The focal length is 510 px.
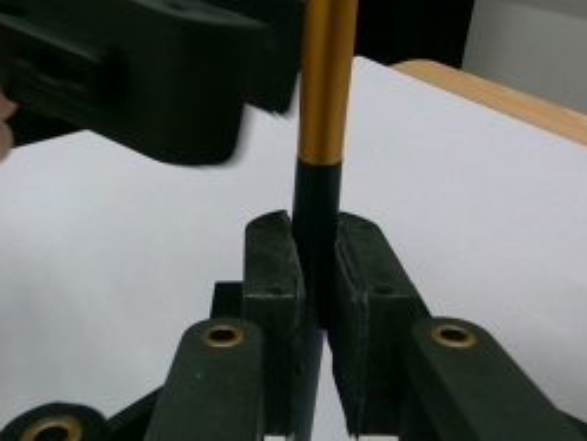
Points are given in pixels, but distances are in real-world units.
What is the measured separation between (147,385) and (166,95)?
18.8cm

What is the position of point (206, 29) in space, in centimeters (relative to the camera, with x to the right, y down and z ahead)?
(-1.2, -2.6, 6.8)

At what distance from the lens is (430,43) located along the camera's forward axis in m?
1.466

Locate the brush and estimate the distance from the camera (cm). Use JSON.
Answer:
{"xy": [326, 71], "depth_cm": 8.0}

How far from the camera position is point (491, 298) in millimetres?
271

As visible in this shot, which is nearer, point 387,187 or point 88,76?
point 88,76

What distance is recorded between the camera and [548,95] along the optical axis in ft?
4.894

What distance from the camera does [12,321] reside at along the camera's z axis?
260 millimetres

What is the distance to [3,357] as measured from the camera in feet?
0.790

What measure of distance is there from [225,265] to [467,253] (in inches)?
5.53

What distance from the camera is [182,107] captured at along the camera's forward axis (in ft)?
0.241

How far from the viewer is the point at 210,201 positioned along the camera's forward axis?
35.2 centimetres

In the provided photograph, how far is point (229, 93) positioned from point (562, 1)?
5.158ft

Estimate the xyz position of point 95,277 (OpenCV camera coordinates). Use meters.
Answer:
(-0.115, 0.033, 0.289)

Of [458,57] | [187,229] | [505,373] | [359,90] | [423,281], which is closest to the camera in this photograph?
[505,373]

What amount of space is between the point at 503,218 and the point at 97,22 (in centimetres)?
30.2

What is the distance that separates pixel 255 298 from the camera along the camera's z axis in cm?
7.6

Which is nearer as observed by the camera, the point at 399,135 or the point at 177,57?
the point at 177,57
